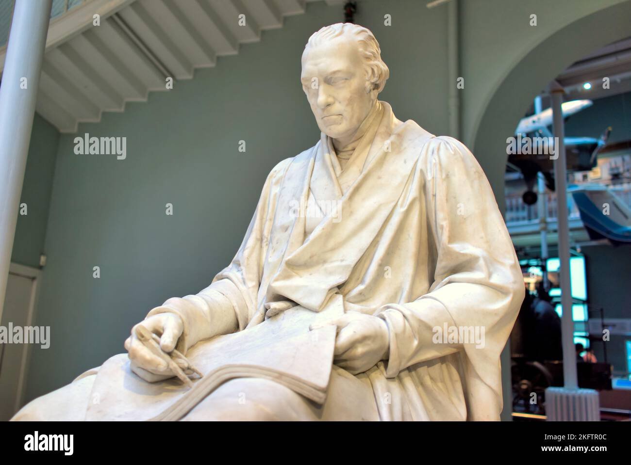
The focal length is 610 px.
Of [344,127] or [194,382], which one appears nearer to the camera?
[194,382]

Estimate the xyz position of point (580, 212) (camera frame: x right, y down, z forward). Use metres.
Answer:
(5.96, -0.45, 13.79)

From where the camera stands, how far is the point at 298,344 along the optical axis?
1.89m

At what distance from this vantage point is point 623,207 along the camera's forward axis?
47.5 feet

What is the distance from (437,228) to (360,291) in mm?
387

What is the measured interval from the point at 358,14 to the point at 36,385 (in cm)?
491

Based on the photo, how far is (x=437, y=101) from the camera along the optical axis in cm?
529

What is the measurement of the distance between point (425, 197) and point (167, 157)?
14.1 ft

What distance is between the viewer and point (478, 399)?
217cm

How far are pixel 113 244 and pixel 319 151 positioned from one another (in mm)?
4121

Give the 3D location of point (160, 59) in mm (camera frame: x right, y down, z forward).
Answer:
(-1542, -1728, 6105)

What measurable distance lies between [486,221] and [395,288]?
1.41 ft

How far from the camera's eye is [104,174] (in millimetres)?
6520

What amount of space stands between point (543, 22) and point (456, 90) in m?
0.86

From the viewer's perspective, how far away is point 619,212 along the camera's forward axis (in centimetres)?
1425

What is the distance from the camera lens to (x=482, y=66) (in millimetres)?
5195

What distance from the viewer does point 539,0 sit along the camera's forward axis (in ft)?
16.4

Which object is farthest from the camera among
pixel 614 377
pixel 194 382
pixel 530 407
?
pixel 614 377

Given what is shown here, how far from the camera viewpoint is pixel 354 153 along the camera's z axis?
265 cm

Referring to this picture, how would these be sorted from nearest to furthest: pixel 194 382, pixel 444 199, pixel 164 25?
1. pixel 194 382
2. pixel 444 199
3. pixel 164 25

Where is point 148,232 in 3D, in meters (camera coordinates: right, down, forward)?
(-1.68, 0.00, 6.18)

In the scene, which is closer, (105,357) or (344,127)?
(344,127)

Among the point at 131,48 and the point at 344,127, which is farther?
the point at 131,48
